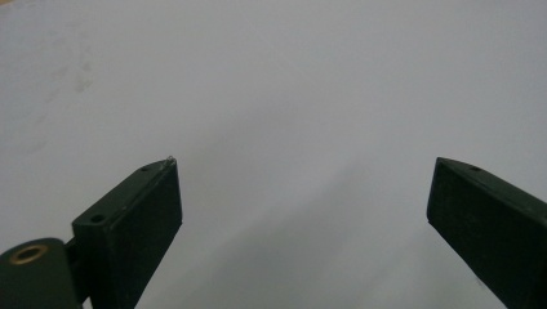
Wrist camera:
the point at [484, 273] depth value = 7.6 centimeters
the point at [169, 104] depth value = 19.1 centimeters
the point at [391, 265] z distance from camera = 12.5 centimeters
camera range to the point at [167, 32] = 23.7 centimeters
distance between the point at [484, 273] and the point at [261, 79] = 16.3 centimeters
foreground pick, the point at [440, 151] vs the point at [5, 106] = the point at [440, 151]
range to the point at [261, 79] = 19.8 centimeters
